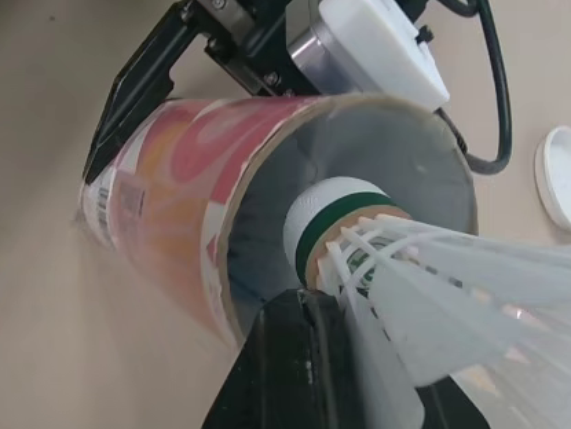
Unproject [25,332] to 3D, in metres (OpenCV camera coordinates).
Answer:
(-0.097, 0.044, 0.196)

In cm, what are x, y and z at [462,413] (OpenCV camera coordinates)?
(2.2, 2.4, 6.4)

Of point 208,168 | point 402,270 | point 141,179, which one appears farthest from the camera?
point 141,179

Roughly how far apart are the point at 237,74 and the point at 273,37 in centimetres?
2.0

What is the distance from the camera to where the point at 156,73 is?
0.179 meters

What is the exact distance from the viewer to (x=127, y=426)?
0.695 ft

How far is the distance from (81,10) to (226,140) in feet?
0.528

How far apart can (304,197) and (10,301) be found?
5.34 inches

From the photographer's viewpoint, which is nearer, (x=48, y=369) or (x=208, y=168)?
(x=208, y=168)

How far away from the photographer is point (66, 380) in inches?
7.92

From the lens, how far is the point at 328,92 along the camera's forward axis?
170 mm

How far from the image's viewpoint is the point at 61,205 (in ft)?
0.708

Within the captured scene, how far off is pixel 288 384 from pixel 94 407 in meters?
0.171

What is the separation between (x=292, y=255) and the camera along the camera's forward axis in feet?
0.376

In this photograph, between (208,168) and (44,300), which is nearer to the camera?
(208,168)

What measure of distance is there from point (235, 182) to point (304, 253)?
0.066ft

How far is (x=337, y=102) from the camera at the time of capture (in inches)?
4.55

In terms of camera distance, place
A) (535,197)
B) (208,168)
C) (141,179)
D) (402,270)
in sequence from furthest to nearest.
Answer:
(535,197), (141,179), (208,168), (402,270)

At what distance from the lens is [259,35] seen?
0.571 ft

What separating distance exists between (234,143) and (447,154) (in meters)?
0.055

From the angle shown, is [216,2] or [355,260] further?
[216,2]

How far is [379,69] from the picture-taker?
0.527 ft

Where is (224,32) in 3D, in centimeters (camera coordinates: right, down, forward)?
(-1.9, -5.8, 17.5)
